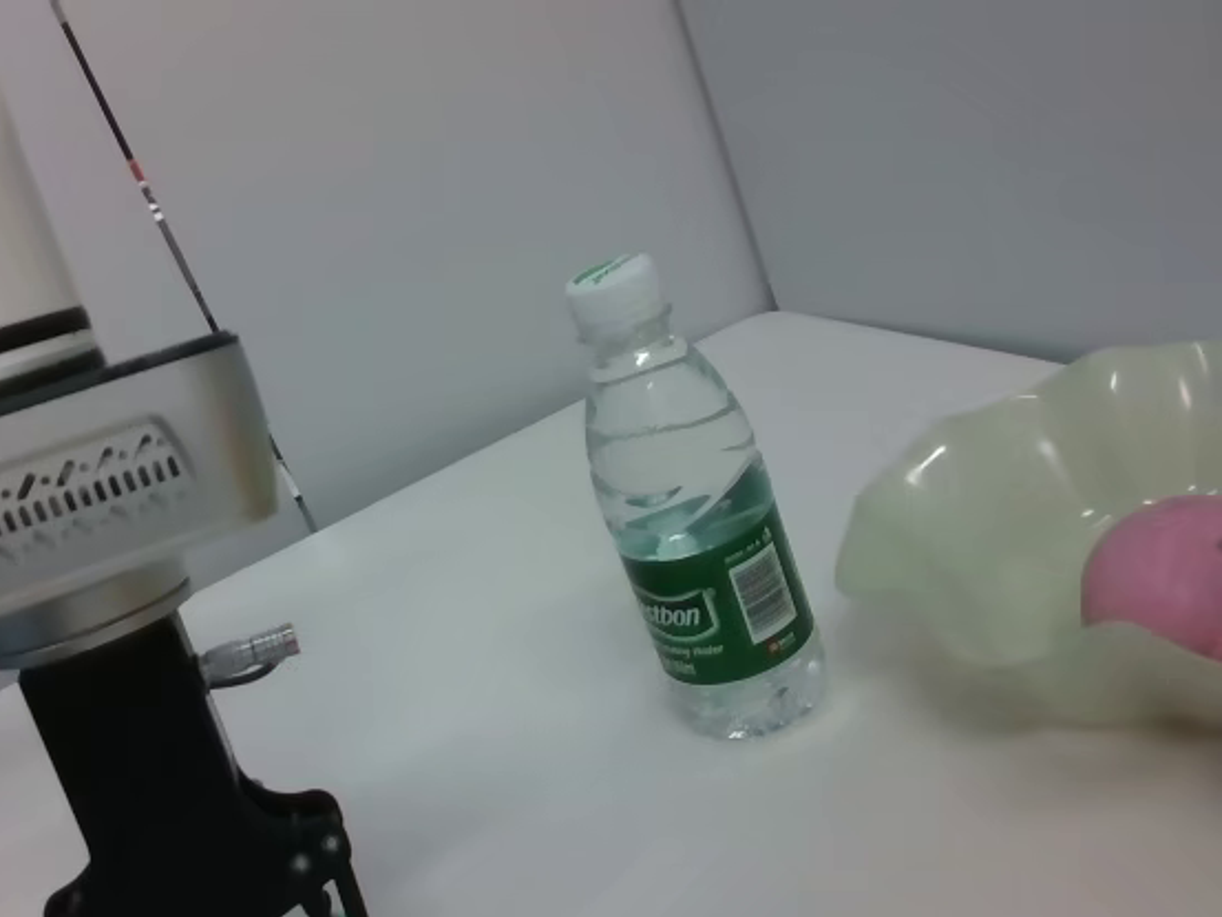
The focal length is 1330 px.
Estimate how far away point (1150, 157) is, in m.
0.578
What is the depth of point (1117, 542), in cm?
42.0
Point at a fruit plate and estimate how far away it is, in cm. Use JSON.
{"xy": [973, 535], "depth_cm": 51.5}
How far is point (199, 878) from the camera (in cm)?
35.9
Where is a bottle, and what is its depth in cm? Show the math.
Position in the image: (683, 491)
Edge pixels: (602, 265), (770, 731)
Size in pixels = sqrt((770 - 602)^2 + (731 - 265)^2) = 495 px
True size: about 18.0 cm
Distance from the camera = focal length * true size / size in pixels = 1330 * 18.0 / 495 = 48.4 cm
